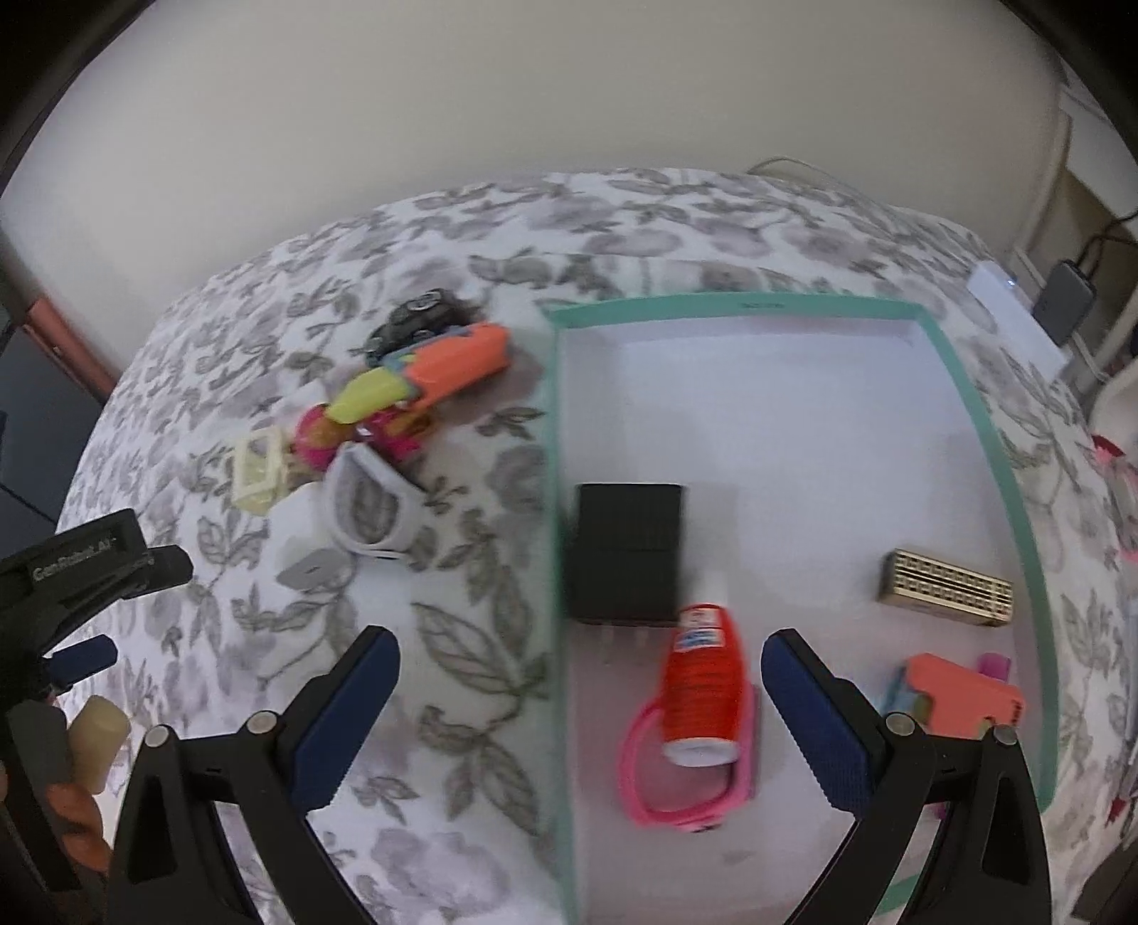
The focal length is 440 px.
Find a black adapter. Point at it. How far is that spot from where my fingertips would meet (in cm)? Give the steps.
Where the fingertips would meet: pixel (580, 622), depth ≈ 12.9 cm
Black adapter: pixel (630, 552), depth ≈ 15.4 cm
Forward = object depth − fingertip depth = 15.4 − 12.9 = 2.5 cm
Right of the fingertips ≈ 1.8 cm
Down from the fingertips ≈ -1.8 cm
Straight-line distance = √(forward² + right² + down²) = √(2.5² + 1.8² + (-1.8)²) = 3.6 cm
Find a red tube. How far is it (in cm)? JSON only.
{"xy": [700, 694], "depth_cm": 11.7}
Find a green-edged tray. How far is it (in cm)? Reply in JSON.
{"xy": [740, 305], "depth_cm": 20.7}
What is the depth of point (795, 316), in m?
0.211
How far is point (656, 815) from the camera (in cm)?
12.8
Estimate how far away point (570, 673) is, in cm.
16.5
